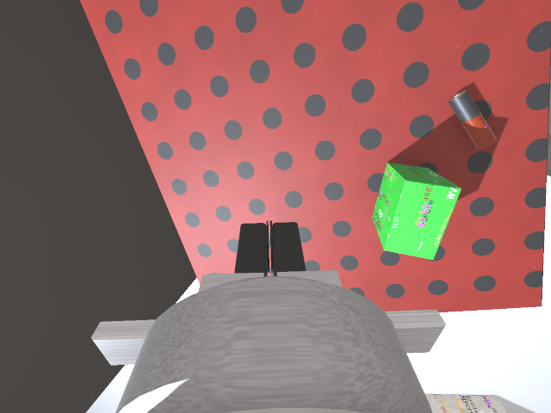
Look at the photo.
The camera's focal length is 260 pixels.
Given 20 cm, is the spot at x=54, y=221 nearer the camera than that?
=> no
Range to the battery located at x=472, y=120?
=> around 27.4 cm
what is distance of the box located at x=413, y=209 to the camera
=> around 24.6 cm
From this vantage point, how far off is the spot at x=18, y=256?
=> around 35.6 cm
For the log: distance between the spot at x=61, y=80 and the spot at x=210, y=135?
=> around 33.5 cm
